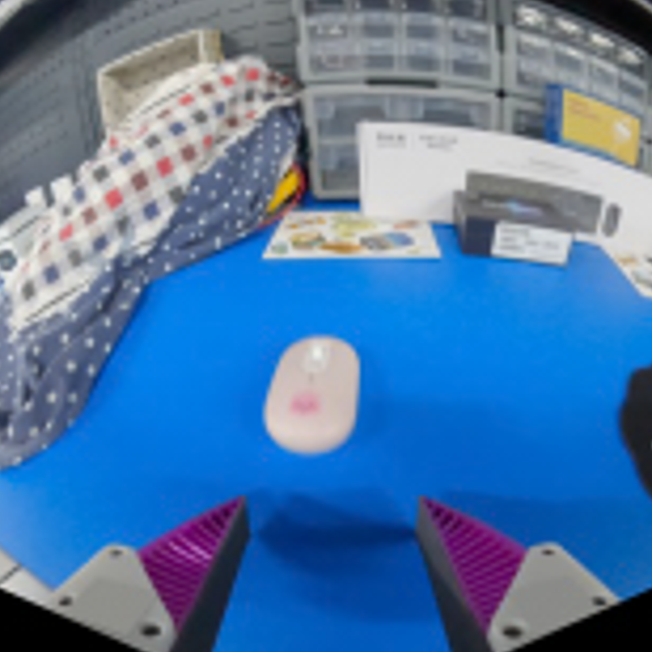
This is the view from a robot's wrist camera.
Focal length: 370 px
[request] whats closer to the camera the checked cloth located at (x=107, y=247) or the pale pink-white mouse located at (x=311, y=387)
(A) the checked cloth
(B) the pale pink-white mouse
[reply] B
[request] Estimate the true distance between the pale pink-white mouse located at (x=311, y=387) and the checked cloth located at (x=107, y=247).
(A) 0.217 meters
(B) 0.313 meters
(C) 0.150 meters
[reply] B
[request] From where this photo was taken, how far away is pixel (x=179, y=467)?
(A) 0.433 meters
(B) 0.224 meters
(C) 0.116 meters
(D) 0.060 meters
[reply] B
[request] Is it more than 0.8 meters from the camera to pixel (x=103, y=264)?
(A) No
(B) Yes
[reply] A
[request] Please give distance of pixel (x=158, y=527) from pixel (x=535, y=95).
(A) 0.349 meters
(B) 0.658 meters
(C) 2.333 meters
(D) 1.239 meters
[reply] B
